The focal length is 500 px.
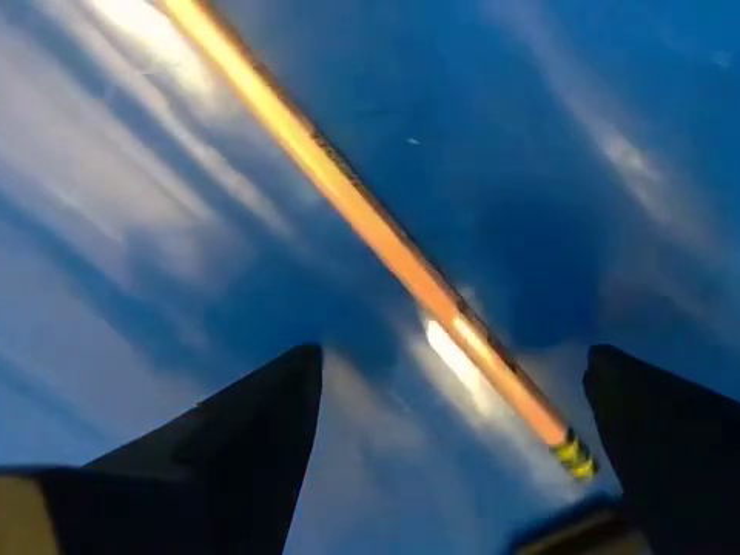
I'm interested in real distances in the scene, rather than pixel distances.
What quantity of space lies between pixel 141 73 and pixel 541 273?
0.311ft

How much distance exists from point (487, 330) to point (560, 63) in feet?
0.20

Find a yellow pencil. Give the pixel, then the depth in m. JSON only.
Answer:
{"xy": [372, 232], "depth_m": 0.108}

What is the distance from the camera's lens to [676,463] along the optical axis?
72 mm

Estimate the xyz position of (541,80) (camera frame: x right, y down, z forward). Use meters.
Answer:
(0.036, -0.041, 0.102)

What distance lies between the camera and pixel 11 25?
0.10 m

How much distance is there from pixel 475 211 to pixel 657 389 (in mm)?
51

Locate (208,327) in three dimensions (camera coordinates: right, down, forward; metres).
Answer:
(-0.036, 0.011, 0.116)

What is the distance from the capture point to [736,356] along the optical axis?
12.0 cm

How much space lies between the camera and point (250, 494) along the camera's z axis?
72 millimetres

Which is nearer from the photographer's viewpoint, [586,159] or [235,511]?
[235,511]

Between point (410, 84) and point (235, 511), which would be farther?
point (410, 84)

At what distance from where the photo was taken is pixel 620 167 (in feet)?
0.35

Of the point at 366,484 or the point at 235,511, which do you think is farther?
the point at 366,484

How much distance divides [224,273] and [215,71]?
0.04m

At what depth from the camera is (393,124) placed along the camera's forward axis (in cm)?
10.4

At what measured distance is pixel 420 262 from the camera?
0.11 metres

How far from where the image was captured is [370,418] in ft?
0.41
